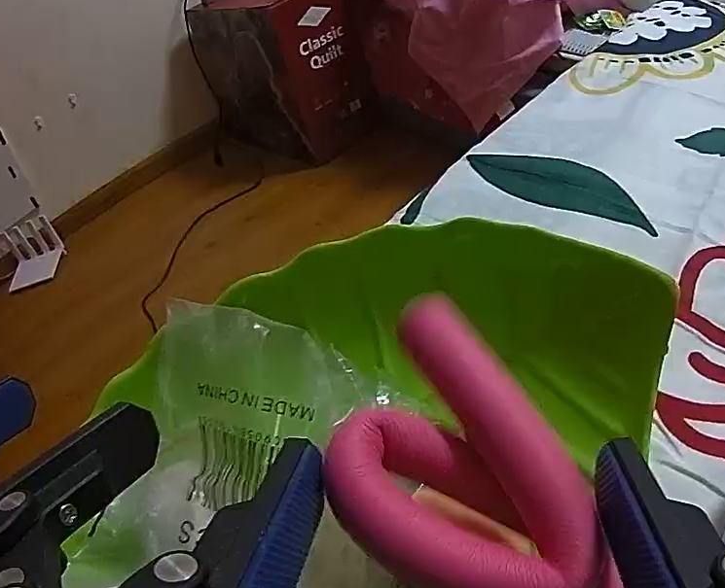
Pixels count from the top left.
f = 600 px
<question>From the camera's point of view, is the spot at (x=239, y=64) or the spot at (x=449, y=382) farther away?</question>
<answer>the spot at (x=239, y=64)</answer>
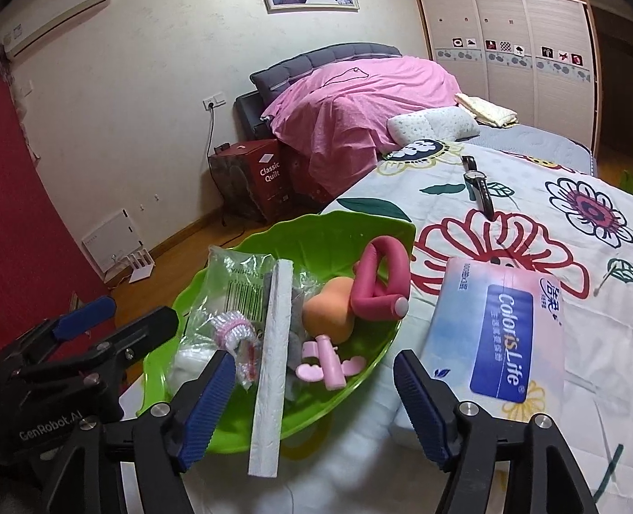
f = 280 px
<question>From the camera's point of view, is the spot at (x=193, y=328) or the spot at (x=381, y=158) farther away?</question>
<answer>the spot at (x=381, y=158)</answer>
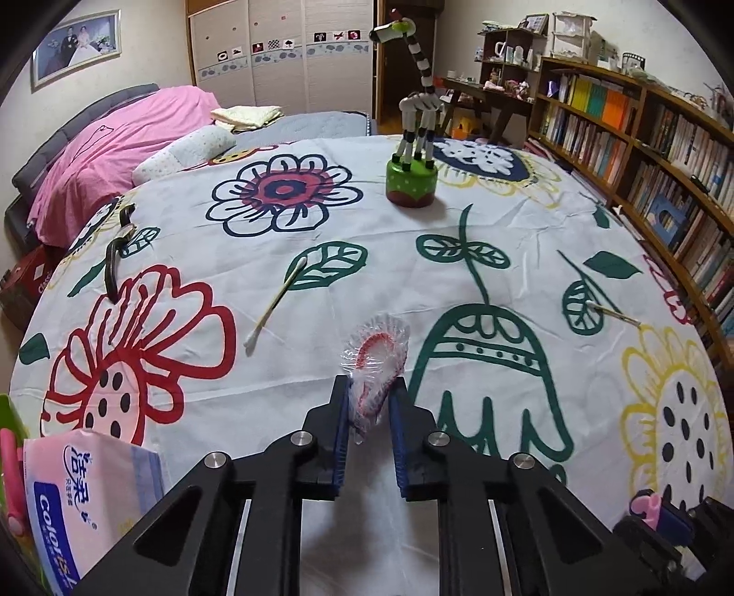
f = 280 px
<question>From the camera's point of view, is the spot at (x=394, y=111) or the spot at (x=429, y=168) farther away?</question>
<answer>the spot at (x=394, y=111)</answer>
